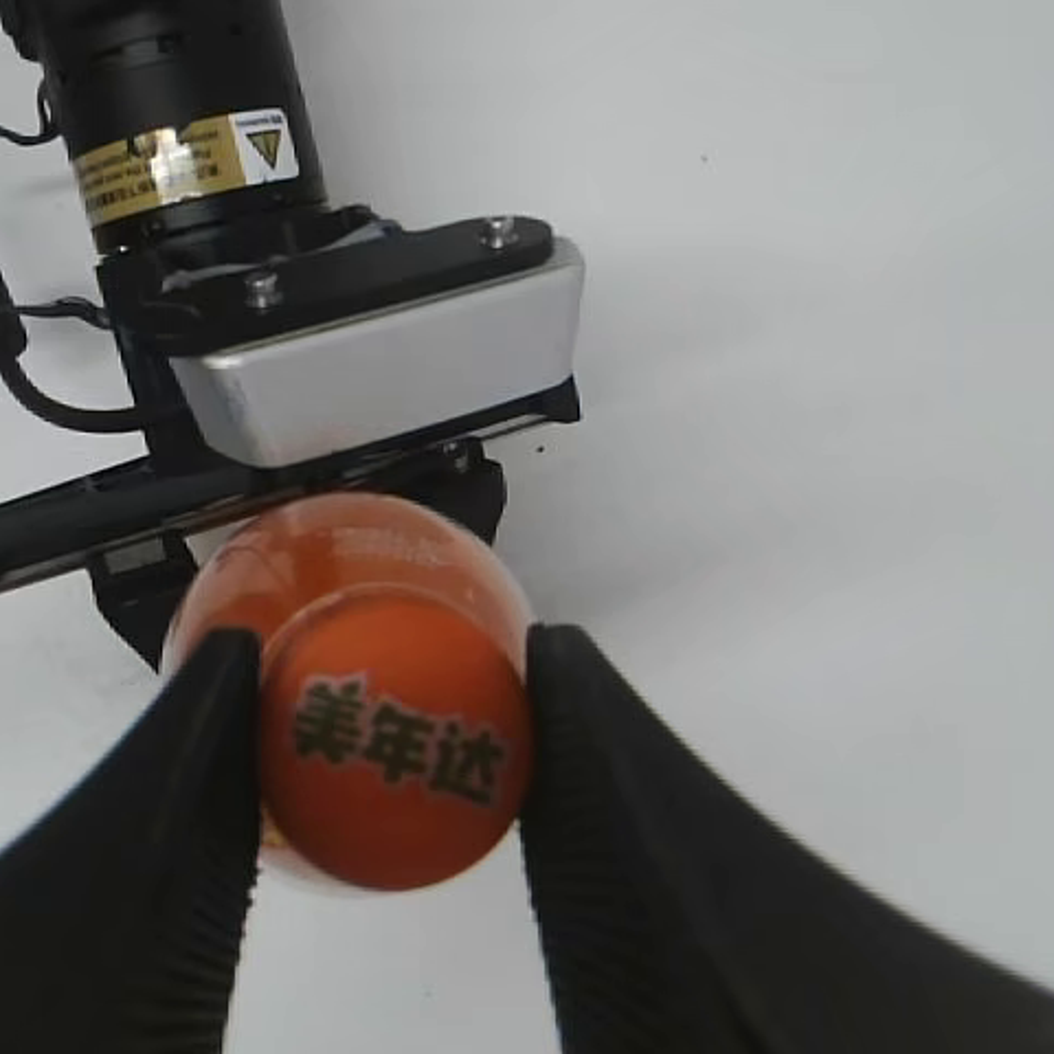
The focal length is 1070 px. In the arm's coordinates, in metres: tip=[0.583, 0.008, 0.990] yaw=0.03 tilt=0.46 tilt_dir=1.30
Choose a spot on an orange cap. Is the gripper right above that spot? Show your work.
Orange cap: at (391, 749)
Spot straight below the gripper: (398, 719)
Gap right in the picture ≈ -0.003 m
Gap up in the picture ≈ 0.000 m
Picture right, in the arm's axes = (cos(yaw), sin(yaw)) = (cos(0.03), sin(0.03)) = (1.000, 0.030)
Picture up, in the arm's axes = (-sin(yaw), cos(yaw)) = (-0.030, 1.000)
Move = gap right × picture right + gap up × picture up = -0.003 × (1.000, 0.030) + 0.000 × (-0.030, 1.000) = (-0.003, 0.000) m
Goal = tip + move = (0.583, 0.008) + (-0.003, 0.000) = (0.580, 0.008) m
Length of the move = √((-0.003)² + 0.000²) = 0.003 m
Lined up (within 0.02 m)? 0.003 < 0.02, so yes
